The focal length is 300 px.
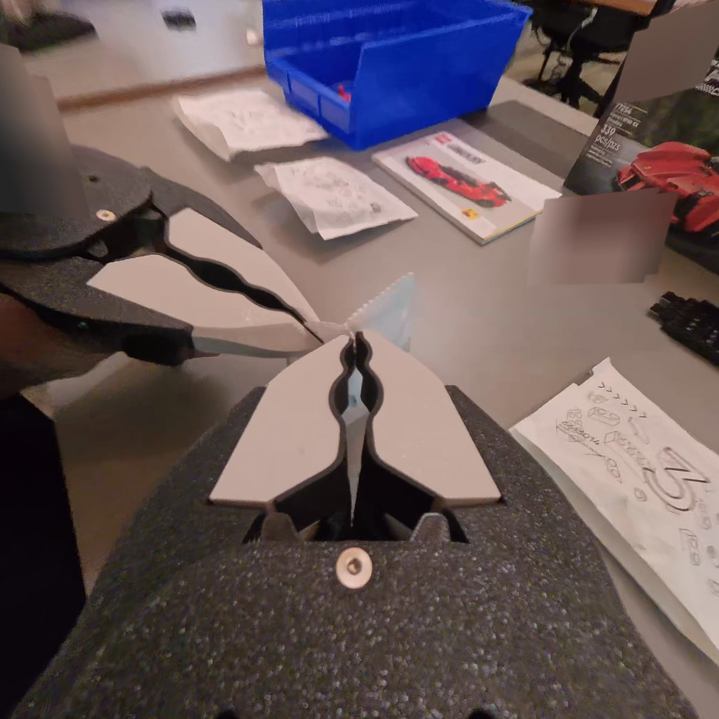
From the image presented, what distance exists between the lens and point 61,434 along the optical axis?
0.648 ft

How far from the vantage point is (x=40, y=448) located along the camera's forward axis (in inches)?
7.71

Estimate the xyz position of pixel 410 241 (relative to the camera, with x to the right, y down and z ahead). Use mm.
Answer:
(53, -121, 309)

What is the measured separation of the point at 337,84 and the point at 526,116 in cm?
30.7

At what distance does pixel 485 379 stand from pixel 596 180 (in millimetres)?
299

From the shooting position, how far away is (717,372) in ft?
0.781

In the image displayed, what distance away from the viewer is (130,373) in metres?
0.222

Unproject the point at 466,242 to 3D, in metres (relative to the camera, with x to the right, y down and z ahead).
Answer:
(0.111, -0.121, 0.312)

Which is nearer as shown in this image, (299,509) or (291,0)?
(299,509)

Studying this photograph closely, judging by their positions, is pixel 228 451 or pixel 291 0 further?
pixel 291 0

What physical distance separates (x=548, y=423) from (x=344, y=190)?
0.276 metres

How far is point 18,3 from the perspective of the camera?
1.736ft

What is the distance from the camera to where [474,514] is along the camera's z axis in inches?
2.41

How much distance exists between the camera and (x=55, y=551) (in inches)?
6.53

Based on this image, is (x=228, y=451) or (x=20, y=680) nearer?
(x=228, y=451)

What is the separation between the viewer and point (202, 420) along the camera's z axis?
0.206 metres

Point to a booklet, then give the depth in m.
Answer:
(467,187), 0.356 m

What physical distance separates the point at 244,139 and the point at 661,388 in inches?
18.46

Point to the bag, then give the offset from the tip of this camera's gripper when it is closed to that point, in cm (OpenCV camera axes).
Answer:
(393, 307), offset (1.8, -1.7, 0.9)
